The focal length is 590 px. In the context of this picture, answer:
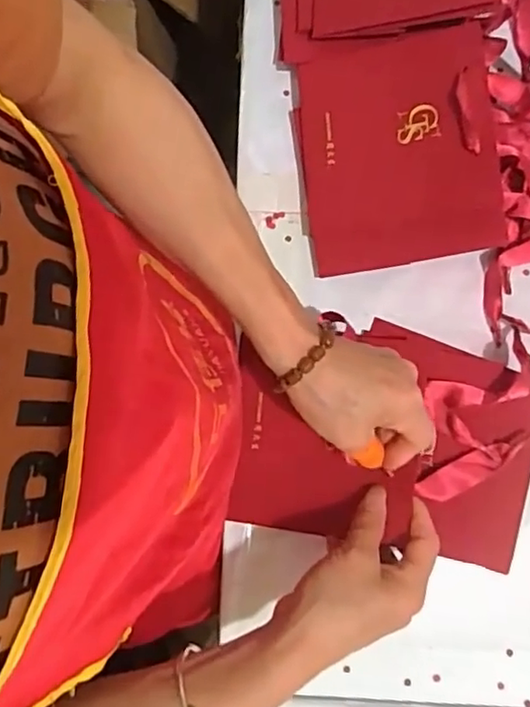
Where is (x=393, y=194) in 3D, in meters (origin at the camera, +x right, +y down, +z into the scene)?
(0.096, -0.119, 0.437)

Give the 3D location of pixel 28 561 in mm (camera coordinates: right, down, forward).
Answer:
(-66, 58, 172)

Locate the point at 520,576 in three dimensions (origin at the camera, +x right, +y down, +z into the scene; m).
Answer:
(0.181, 0.158, 0.427)

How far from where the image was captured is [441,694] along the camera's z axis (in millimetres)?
421

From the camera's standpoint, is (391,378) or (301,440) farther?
(301,440)

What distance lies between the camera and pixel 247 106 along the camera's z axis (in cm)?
48.1

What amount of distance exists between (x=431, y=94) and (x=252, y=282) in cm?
21.8

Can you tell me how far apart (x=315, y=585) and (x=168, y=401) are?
0.151m

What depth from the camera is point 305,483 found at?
0.423 metres

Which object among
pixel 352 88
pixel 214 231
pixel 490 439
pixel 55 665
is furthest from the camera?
pixel 352 88

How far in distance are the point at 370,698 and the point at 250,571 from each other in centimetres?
11.6

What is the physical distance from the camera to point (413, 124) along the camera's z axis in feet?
1.403

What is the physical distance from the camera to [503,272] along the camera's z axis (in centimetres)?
44.5

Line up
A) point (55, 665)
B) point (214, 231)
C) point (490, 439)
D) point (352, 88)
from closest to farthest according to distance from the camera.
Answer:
point (55, 665) < point (214, 231) < point (490, 439) < point (352, 88)

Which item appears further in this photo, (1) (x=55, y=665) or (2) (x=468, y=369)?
(2) (x=468, y=369)

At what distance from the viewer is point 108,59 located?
286 mm

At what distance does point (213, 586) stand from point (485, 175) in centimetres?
35.7

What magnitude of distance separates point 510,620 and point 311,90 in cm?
42.1

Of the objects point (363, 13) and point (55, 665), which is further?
point (363, 13)

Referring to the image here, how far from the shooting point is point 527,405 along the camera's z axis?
41.4cm

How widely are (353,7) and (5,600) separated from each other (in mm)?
459

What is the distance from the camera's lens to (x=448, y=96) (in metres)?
0.420

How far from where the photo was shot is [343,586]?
33.9 cm
